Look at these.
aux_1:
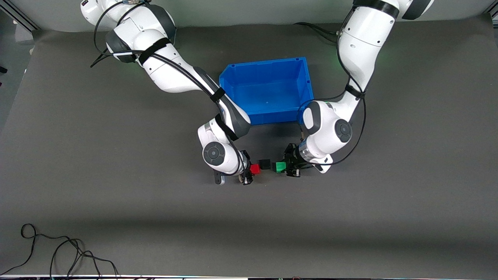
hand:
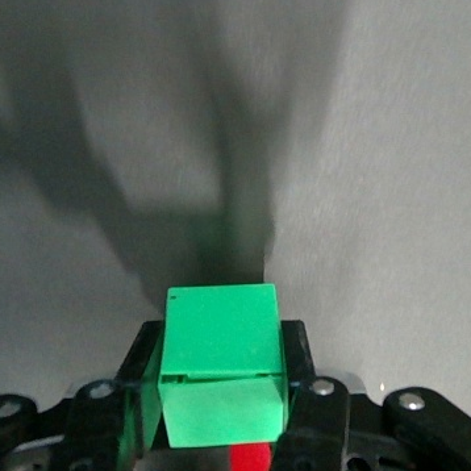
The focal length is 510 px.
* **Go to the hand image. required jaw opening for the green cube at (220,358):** 0.034m
